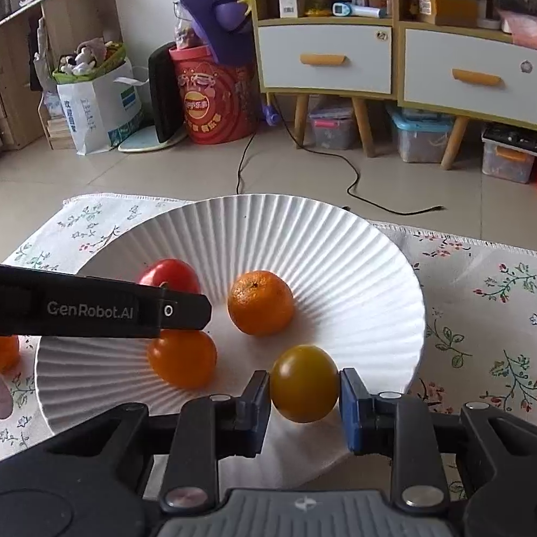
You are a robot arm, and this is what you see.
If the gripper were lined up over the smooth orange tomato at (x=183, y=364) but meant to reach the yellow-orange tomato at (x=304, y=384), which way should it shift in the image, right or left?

Right

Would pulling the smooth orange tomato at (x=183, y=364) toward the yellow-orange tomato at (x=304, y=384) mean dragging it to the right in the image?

Yes

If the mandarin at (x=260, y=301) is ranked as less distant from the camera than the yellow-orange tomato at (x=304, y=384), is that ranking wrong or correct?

Wrong

